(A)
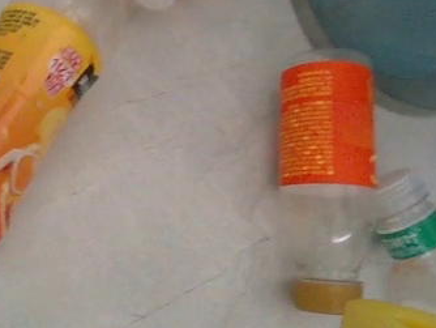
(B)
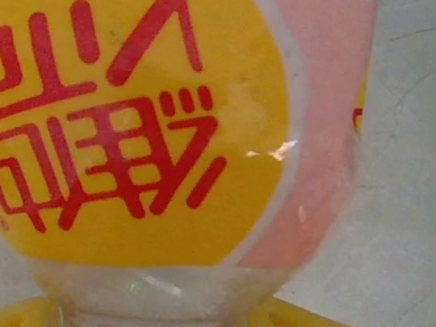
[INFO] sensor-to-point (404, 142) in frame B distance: 14.7 cm.
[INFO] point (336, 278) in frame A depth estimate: 31.4 cm.
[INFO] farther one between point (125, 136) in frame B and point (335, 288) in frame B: Point (335, 288) in frame B.
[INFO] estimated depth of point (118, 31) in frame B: 5.2 cm.
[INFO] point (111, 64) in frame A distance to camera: 31.9 cm.
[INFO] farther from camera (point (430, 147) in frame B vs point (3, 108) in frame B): Point (430, 147) in frame B.
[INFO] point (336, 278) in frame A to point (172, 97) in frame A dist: 14.8 cm.
